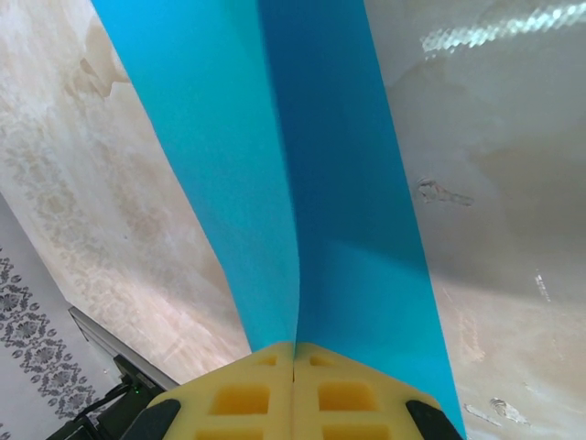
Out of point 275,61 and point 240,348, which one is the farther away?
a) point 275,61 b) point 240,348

b) point 240,348

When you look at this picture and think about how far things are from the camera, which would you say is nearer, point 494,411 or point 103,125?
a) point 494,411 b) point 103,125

a) point 494,411

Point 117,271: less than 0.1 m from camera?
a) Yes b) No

b) No

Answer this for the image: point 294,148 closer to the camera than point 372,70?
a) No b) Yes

a) No

